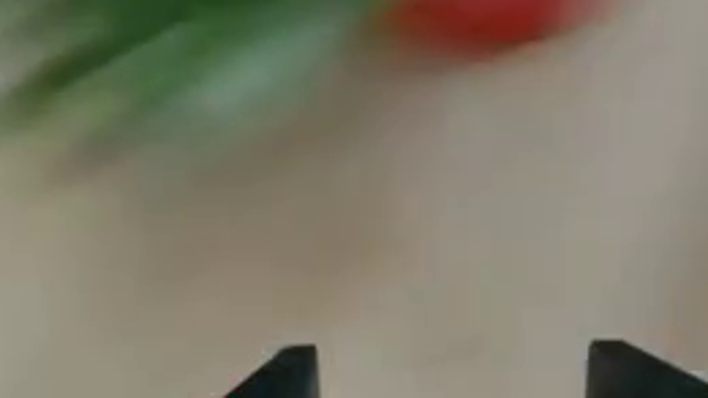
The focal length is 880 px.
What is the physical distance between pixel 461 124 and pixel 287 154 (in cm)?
6.7

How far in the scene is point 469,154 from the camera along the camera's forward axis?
33.0 cm

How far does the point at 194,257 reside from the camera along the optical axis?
1.004ft

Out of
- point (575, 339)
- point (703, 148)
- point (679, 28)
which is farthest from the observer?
point (679, 28)

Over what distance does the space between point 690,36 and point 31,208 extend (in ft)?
0.874

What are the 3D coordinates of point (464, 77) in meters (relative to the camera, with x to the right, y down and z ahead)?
(0.043, -0.047, 0.347)

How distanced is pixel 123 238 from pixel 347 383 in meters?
0.093

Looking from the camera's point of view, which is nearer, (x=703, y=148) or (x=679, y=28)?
(x=703, y=148)

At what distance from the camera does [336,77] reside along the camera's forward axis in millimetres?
344

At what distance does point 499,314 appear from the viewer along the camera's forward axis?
11.83 inches

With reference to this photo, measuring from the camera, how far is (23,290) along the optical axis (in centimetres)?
29.7

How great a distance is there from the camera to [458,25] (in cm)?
35.1

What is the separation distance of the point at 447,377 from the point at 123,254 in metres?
0.118

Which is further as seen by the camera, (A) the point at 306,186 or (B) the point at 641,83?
(B) the point at 641,83

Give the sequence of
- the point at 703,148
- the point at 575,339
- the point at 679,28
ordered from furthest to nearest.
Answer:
the point at 679,28 → the point at 703,148 → the point at 575,339

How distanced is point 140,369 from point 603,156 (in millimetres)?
184

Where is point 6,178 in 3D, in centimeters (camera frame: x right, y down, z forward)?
(-12.5, -0.7, 31.8)

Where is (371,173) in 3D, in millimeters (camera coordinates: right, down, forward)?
(7, -9, 325)

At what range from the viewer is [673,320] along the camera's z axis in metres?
0.302

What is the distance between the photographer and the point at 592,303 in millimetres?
304

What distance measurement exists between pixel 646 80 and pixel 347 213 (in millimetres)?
135

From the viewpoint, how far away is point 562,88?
0.347 meters

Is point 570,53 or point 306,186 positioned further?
point 570,53
